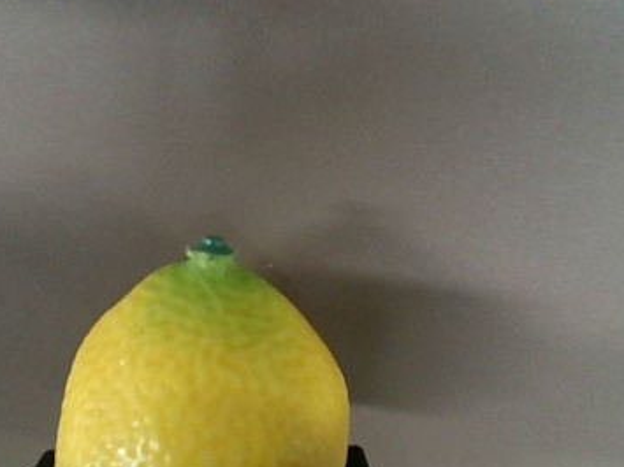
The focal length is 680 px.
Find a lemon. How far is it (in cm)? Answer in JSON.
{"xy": [203, 431], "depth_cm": 12.0}
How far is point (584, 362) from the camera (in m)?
0.162
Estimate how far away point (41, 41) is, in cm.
15.5
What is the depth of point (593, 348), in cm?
16.0
